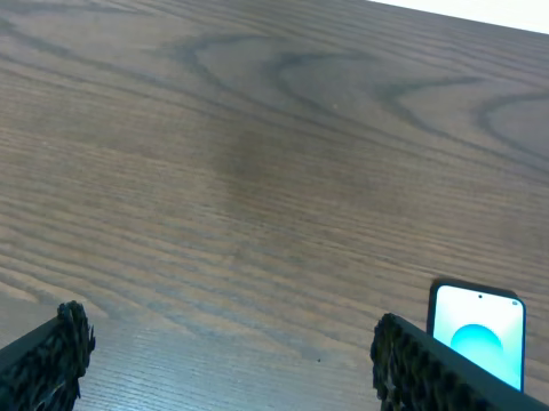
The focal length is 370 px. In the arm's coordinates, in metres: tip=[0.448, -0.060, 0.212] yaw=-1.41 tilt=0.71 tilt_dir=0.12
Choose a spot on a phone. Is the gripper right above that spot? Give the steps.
Phone: at (476, 314)
Going straight down, the gripper lands at: (218, 312)
Error right in the picture ~ 0.210 m
Error up in the picture ~ -0.001 m
Picture right, in the arm's axes = (cos(yaw), sin(yaw)) = (cos(-1.41), sin(-1.41)) = (0.160, -0.987)
Picture up, in the arm's axes = (-sin(yaw), cos(yaw)) = (0.987, 0.160)
Move = error right * picture right + error up * picture up = 0.210 * (0.160, -0.987) + (-0.001) * (0.987, 0.160) = (0.033, -0.207) m
Goal = tip + move = (0.448, -0.060) + (0.033, -0.207) = (0.481, -0.267) m
Length of the move = sqrt(0.033**2 + (-0.207)**2) = 0.210 m
Lined up (within 0.02 m)? 0.210 >= 0.02, so no
